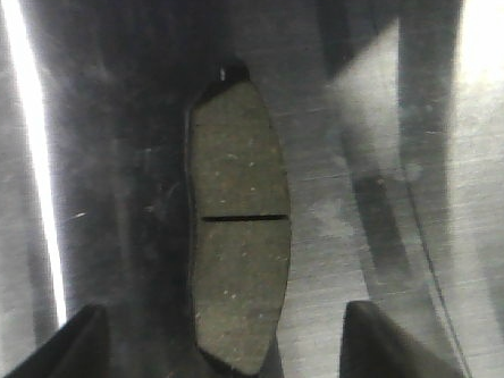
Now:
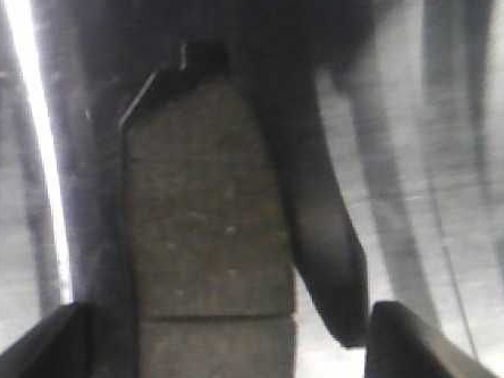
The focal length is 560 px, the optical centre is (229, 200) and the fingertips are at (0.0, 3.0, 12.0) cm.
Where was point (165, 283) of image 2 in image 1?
[214, 195]
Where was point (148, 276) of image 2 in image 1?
[204, 191]
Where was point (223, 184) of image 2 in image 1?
[246, 138]
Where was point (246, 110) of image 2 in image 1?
[259, 97]
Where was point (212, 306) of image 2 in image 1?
[241, 209]
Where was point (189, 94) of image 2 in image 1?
[227, 89]
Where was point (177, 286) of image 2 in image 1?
[221, 197]
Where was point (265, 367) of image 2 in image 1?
[272, 246]
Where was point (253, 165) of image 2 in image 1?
[264, 127]
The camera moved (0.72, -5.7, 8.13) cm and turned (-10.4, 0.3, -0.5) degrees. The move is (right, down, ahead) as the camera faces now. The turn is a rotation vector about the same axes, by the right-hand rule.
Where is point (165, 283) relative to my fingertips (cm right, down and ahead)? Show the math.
Same point in image 1: (214, 195)
Lens distortion: small
Corrected for the turn = (214, 195) rotated by (10.4, -0.3, 0.5) degrees = (211, 92)
Disparity in y = 92 - 283 = -191 px
Pixels from centre = 92 - 200 = -108 px
Depth = (focal length * move down - pixels from centre * move ahead) / disparity = (560 * (-5.7) - (-108) * 8.13) / (-191) = (-3192 - (-878.04)) / (-191) = -2313.96 / (-191) = 12.1 cm
Right of the camera = (x - centre x) * depth / focal length = (165 - 229) * 12.1 / 560 = -1.4 cm
Down from the camera = (y - centre y) * depth / focal length = (283 - 200) * 12.1 / 560 = 1.8 cm
From the fingertips = (right, down, depth) - fingertips = (-1.4, 1.8, 12.1) - (0.0, 3.0, 12.0) = (-1.4, -1.2, 0.1) cm
Between the fingers? maybe
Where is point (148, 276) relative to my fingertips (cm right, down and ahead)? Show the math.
Same point in image 1: (204, 191)
Lens distortion: small
Corrected for the turn = (204, 191) rotated by (10.4, -0.3, 0.5) degrees = (201, 88)
Disparity in y = 88 - 276 = -188 px
Pixels from centre = 88 - 200 = -112 px
Depth = (focal length * move down - pixels from centre * move ahead) / disparity = (560 * (-5.7) - (-112) * 8.13) / (-188) = (-3192 - (-910.56)) / (-188) = -2281.44 / (-188) = 12.1 cm
Right of the camera = (x - centre x) * depth / focal length = (148 - 229) * 12.1 / 560 = -1.8 cm
Down from the camera = (y - centre y) * depth / focal length = (276 - 200) * 12.1 / 560 = 1.6 cm
From the fingertips = (right, down, depth) - fingertips = (-1.8, 1.6, 12.1) - (0.0, 3.0, 12.0) = (-1.8, -1.4, 0.1) cm
Between the fingers? maybe
